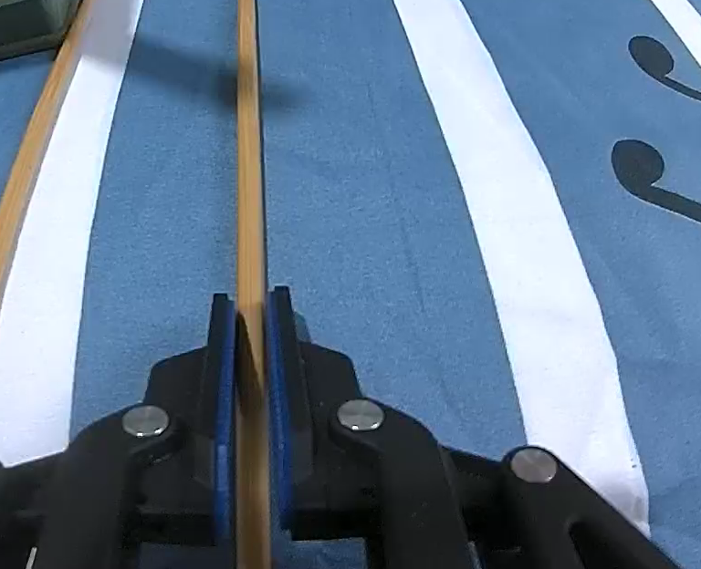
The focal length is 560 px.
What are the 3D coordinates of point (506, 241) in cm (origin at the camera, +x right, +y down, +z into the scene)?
(4.2, -1.0, 14.7)

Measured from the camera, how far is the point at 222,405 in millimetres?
89

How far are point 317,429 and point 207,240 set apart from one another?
74mm

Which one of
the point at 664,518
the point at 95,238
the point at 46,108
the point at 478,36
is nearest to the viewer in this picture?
the point at 664,518

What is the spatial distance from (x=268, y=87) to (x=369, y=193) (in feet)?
0.176

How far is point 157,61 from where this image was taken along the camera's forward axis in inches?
7.02

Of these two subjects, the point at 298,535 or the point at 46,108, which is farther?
the point at 46,108

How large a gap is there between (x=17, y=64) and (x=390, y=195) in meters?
0.153

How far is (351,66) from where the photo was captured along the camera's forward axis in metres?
0.179

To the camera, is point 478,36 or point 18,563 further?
point 478,36

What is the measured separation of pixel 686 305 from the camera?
5.43 inches

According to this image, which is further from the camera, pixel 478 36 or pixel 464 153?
pixel 478 36

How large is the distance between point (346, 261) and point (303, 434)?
0.215 ft

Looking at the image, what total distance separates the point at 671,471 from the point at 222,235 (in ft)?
0.433

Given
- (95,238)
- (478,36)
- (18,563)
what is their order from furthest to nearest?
(478,36) → (95,238) → (18,563)

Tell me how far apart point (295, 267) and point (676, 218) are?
0.382 feet

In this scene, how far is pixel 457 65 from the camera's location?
0.595 feet

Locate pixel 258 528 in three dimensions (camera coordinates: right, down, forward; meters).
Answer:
(-0.017, 0.052, 0.109)

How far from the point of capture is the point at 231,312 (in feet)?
0.376

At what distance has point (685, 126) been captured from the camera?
0.173m

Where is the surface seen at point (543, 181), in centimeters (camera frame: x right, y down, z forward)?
(5.8, -2.8, 15.8)

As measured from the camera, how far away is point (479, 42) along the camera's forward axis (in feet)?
0.621

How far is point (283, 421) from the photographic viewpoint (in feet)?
0.286
